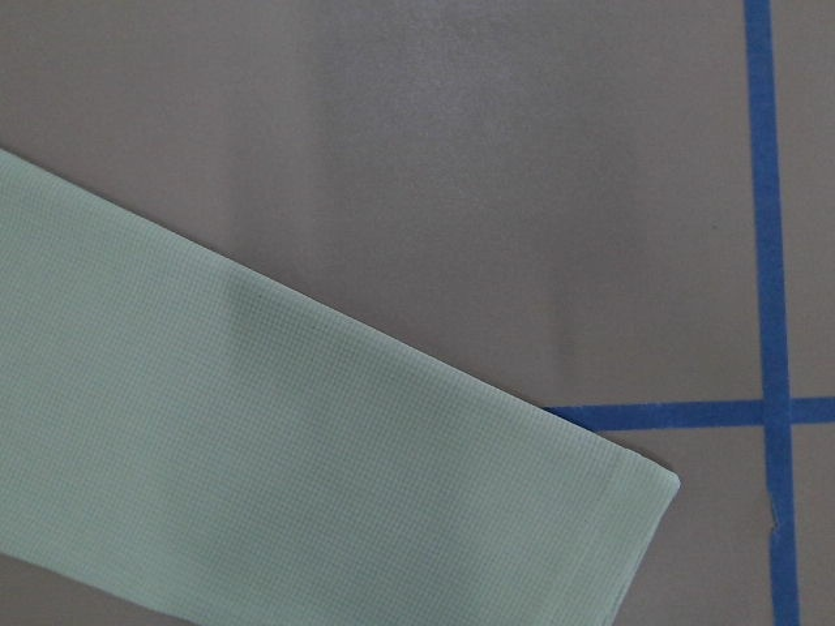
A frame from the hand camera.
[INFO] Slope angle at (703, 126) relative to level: 0 deg
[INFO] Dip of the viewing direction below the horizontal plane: 87 deg
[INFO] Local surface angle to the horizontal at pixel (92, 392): 0 deg
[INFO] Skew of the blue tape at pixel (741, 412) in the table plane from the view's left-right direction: 2 deg
